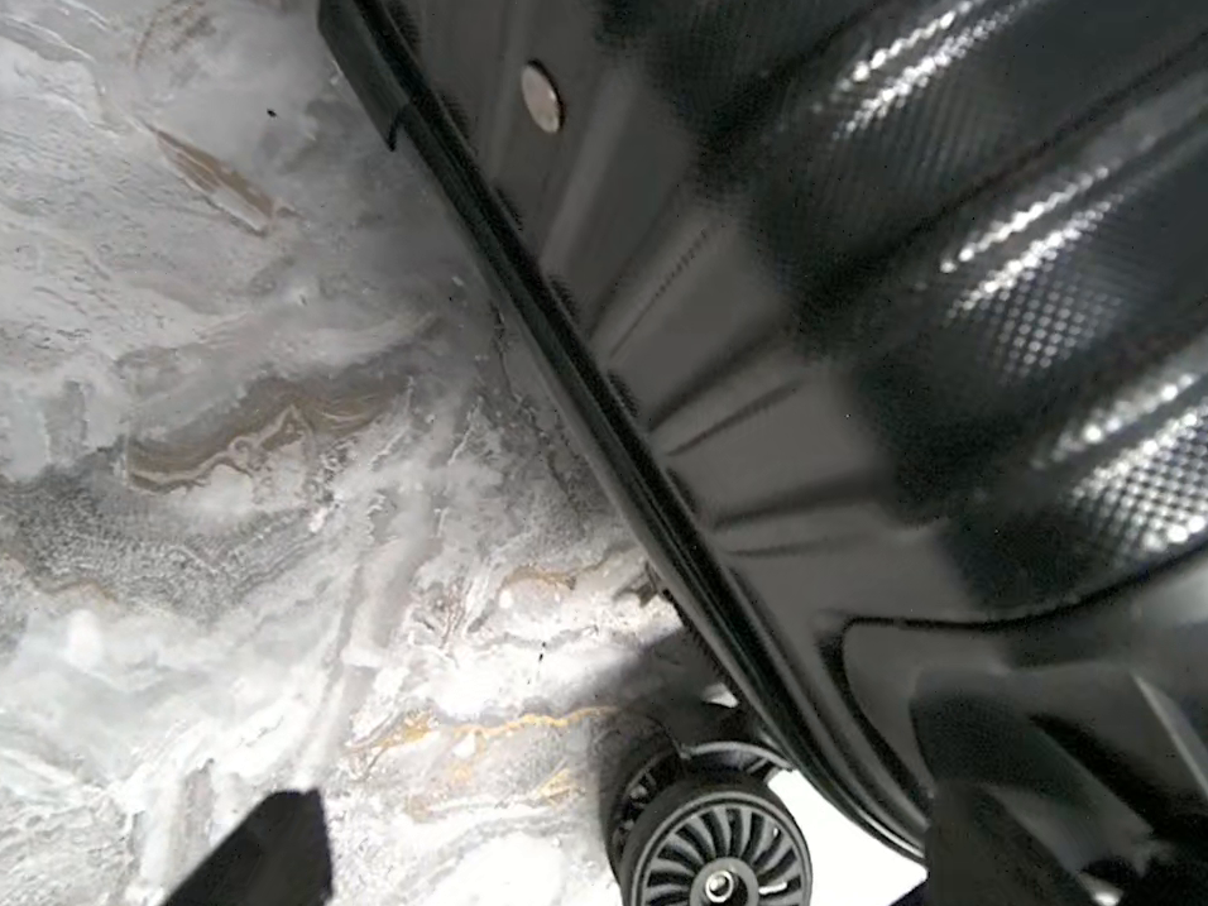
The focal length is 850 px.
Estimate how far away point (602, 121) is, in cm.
10.2
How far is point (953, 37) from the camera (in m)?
0.077
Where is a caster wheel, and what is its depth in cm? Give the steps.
Position in the image: (713, 864)
Opposite edges: (619, 869), (807, 897)
Size in pixels = sqrt((807 - 619)^2 + (897 - 869)^2) = 190 px
Actual size: about 5.5 cm
Depth = focal length * actual size / size in pixels = 850 * 5.5 / 190 = 24.6 cm
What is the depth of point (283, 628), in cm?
25.9
